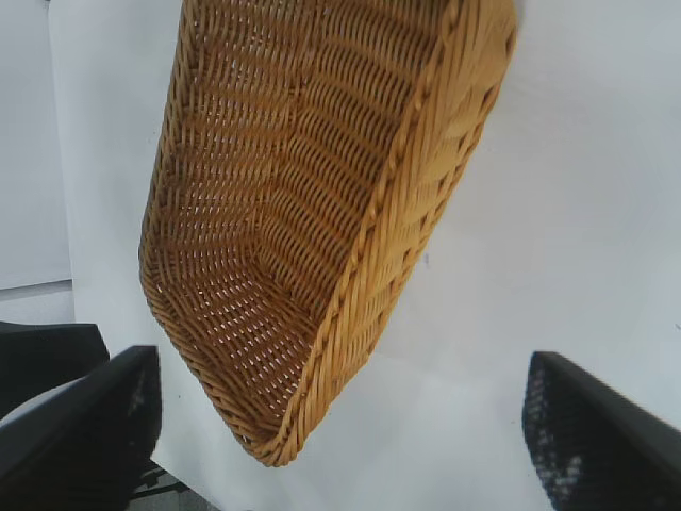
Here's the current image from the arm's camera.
Relative to the camera, is the surface at x=485, y=125 farther off than the surface at x=625, y=331? Write 1 for yes and 0 for no. 1
Relative to the camera, is the surface at x=300, y=299 farther off than the surface at x=623, y=322? Write 1 for yes and 0 for no. 1
Relative to the camera, is the surface at x=615, y=422 farther off than the surface at x=526, y=282? Write 1 for yes and 0 for no. 0
What's the z-distance of the surface at x=552, y=482 from the camera? Close to 10.8 centimeters.
dist the surface at x=623, y=322 to the surface at x=552, y=482? Around 14.8 centimeters, point to point.
Any idea how far the surface at x=615, y=422 is from the surface at x=526, y=282? I'd say 17.8 centimeters.
